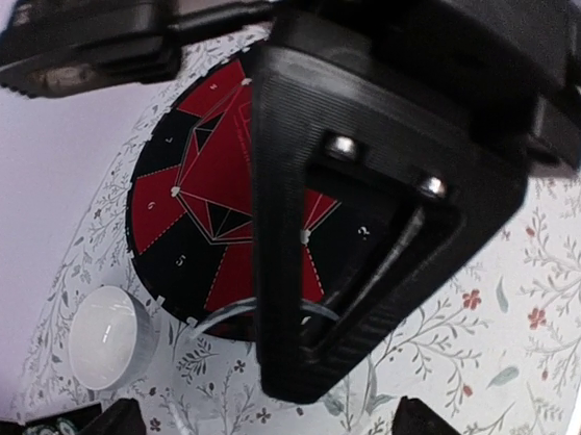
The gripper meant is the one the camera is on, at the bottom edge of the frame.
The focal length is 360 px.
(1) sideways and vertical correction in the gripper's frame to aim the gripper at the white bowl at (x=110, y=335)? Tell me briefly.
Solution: Move the gripper 18.7cm to the left and 18.1cm down.
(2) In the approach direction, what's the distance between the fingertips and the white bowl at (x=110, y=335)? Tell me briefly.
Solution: Close to 23.7cm.
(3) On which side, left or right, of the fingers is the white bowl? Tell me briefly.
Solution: Left for the white bowl.
